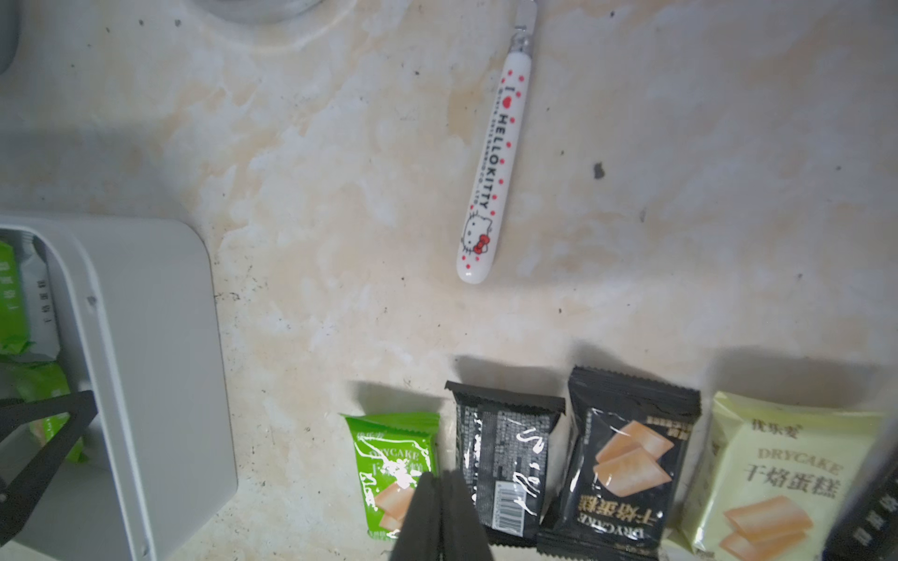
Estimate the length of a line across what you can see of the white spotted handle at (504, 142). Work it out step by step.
True span ≈ 1.3 cm
Opposite edges: (485, 138), (518, 145)
Span in pixels = √((518 - 485)² + (145 - 138)²) = 34 px
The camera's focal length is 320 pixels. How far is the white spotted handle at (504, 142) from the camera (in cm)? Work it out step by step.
Depth = focal length · true span / span in pixels = 320 · 1.3 / 34 = 12.2 cm
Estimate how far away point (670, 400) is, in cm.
13.2
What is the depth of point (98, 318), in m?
0.134
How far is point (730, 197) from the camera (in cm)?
11.6
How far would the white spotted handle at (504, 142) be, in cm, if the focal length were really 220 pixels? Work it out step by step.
Depth = focal length · true span / span in pixels = 220 · 1.3 / 34 = 8.4 cm
